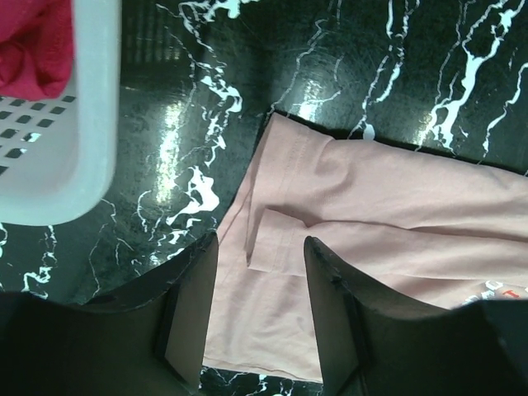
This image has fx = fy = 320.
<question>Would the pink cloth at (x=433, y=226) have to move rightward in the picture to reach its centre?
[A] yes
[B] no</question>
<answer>B</answer>
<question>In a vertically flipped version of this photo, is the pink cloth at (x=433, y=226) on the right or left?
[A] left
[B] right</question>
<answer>B</answer>
